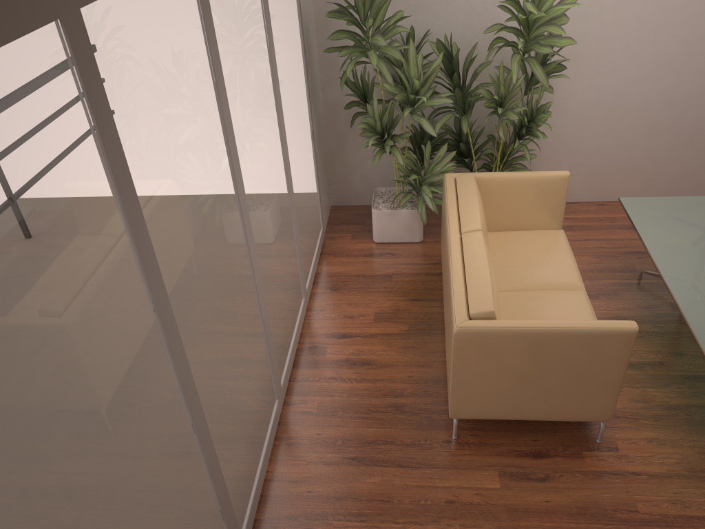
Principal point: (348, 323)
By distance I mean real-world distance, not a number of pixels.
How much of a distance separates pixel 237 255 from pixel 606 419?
6.86 feet

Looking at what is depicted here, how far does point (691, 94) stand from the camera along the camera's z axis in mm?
4853

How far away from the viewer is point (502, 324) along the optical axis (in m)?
2.93

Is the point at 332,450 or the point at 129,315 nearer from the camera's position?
the point at 129,315

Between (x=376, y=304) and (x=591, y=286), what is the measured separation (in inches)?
62.2

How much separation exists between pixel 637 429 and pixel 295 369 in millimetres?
2061

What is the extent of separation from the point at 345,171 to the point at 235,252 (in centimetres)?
302

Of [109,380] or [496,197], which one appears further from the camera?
[496,197]

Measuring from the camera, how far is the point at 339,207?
5728 mm

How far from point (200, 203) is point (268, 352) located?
123 centimetres

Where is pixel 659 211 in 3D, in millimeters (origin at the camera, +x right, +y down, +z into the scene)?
(2130, -763, 4150)

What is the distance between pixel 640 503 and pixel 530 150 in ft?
9.75

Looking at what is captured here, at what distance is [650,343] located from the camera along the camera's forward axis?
12.9 feet

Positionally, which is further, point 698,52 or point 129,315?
point 698,52

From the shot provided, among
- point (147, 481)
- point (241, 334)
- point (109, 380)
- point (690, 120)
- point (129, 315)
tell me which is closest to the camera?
point (109, 380)

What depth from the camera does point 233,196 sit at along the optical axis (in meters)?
2.72

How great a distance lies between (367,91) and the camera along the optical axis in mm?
4669

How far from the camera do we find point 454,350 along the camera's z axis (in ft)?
9.89

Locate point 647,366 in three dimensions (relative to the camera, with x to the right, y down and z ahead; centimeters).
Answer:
(186, 27, 377)

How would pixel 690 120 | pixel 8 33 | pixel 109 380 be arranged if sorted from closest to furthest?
pixel 8 33 → pixel 109 380 → pixel 690 120

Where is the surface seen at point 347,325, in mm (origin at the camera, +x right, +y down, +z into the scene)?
(-5, 13, 4305)

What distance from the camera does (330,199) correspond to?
572 cm

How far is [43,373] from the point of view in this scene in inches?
53.2
